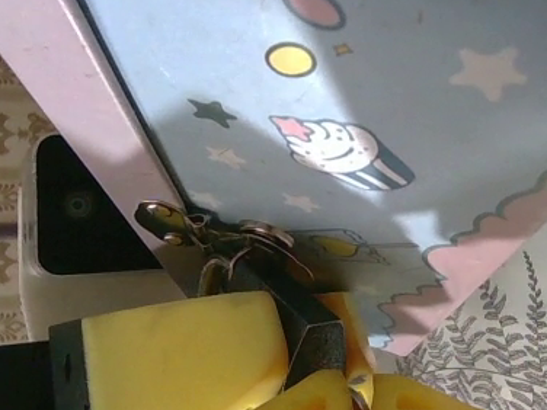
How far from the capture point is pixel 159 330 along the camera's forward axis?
100 mm

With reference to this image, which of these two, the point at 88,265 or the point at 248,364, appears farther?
the point at 88,265

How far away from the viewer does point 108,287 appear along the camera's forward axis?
177 millimetres

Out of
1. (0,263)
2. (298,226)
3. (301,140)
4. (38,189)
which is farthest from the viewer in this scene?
(0,263)

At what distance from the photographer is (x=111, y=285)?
0.582ft

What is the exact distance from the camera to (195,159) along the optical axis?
91mm

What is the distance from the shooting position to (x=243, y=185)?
94mm

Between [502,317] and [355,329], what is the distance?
0.440ft

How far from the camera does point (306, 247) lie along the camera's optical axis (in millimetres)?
109

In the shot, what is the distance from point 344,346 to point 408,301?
2.6 centimetres

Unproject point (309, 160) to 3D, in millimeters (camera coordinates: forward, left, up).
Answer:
(80, -5, 6)

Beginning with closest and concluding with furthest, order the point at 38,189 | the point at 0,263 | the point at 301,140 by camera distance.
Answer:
the point at 301,140
the point at 38,189
the point at 0,263

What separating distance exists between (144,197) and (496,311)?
16.3 centimetres

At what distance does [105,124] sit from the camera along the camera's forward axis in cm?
8.6

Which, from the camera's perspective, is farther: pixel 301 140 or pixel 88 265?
pixel 88 265

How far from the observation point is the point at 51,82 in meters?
0.078

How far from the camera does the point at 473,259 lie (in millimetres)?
94

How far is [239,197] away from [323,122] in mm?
32

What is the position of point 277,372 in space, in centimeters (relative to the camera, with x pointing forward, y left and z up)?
(9.3, -0.1, -2.7)

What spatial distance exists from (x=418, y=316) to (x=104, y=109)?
8.0 cm

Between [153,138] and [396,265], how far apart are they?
0.048 metres

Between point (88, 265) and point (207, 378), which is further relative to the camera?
point (88, 265)

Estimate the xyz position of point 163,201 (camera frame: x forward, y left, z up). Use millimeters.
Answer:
(109, 20, 1)
